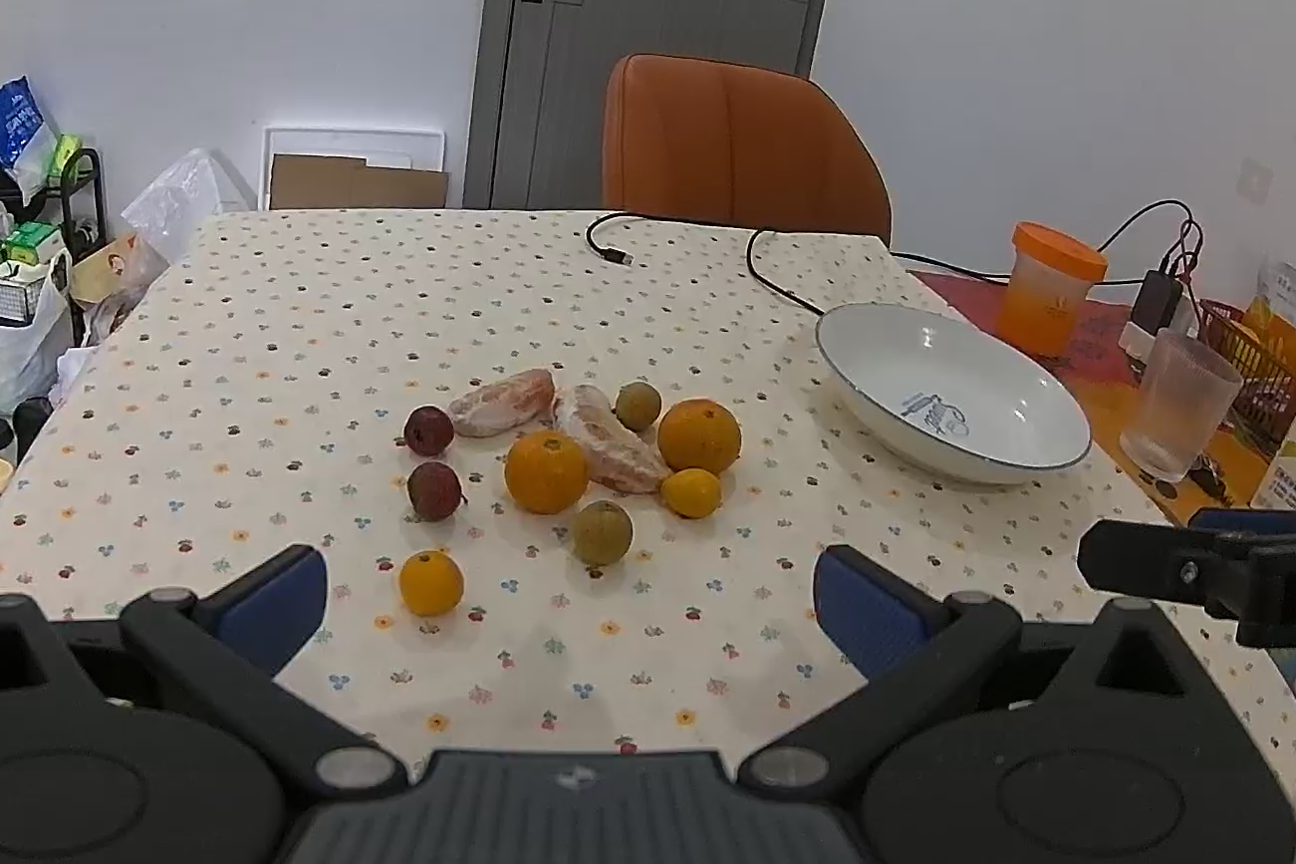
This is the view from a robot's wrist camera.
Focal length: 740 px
Question: If a portrait-mode effect kept the foreground crisp and blurred the background, which of the small orange @ column 545, row 467 or the orange cup would end up sharper?
Answer: the small orange

Question: Pushed sideways the long way to the frame's border, which border does the flower-print cloth @ column 235, row 427 hit, left or right?
Answer: right

Question: If the camera rolled a full turn around its lens axis, which side of the image would the orange cup be on, left or right?
Answer: right

Question: Cropping in from just one edge, from which edge, top or bottom, would the orange cup survive longer than the small orange @ column 545, row 467?
Answer: bottom

